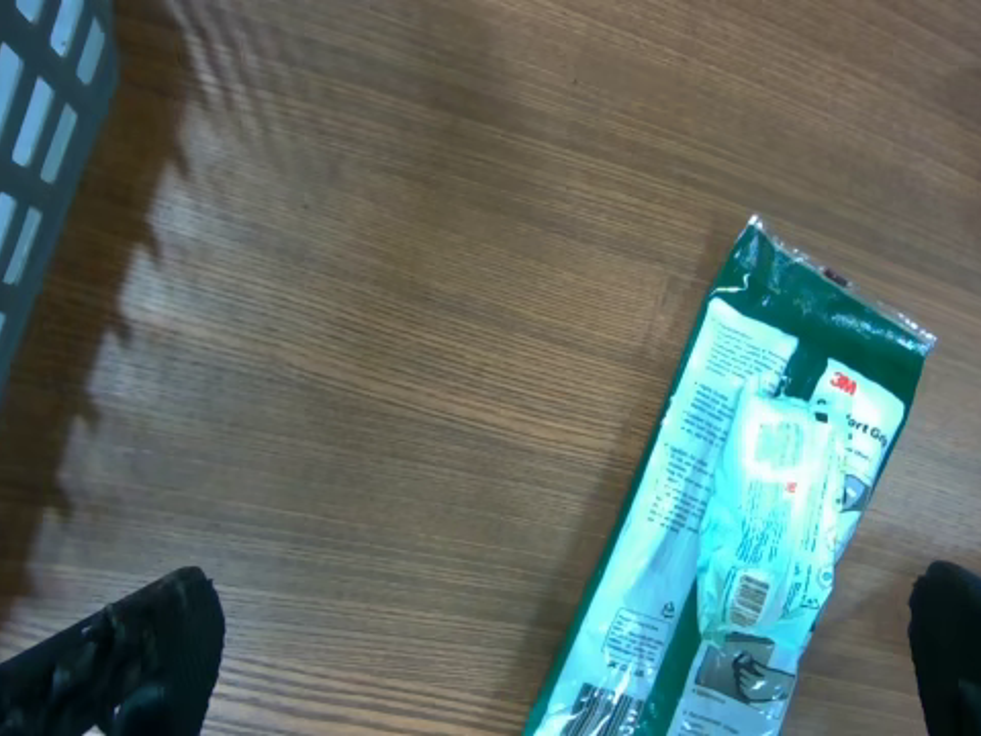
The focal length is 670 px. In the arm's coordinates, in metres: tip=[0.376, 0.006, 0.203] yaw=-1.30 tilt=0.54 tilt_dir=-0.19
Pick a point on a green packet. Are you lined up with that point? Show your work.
Green packet: pixel (640, 677)
Going straight down, the gripper lands at: (444, 451)
Error right in the image ~ 0.092 m
Error up in the image ~ -0.107 m
Image right, in the arm's axes = (cos(yaw), sin(yaw)) = (cos(-1.30), sin(-1.30)) = (0.267, -0.964)
Image up, in the arm's axes = (-sin(yaw), cos(yaw)) = (0.964, 0.267)
Move = error right * image right + error up * image up = 0.092 * (0.267, -0.964) + (-0.107) * (0.964, 0.267) = (-0.079, -0.117) m
New position = tip + move = (0.376, 0.006) + (-0.079, -0.117) = (0.297, -0.111) m
Length of the move = sqrt((-0.079)**2 + (-0.117)**2) = 0.141 m
Lined up (within 0.02 m)? 0.141 >= 0.02, so no
